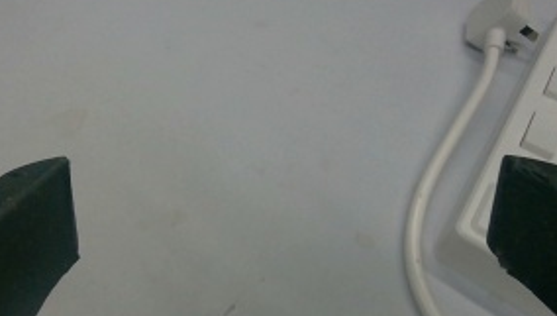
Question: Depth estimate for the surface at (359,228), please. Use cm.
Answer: Approx. 20.6 cm.

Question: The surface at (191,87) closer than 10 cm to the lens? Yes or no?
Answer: No.

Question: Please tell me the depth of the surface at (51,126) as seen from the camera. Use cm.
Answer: Approx. 22.4 cm.

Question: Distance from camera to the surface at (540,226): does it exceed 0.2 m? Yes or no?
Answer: No.

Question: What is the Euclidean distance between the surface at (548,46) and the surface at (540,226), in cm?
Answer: Approx. 23.3 cm.

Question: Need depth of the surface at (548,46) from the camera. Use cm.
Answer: Approx. 26.7 cm.

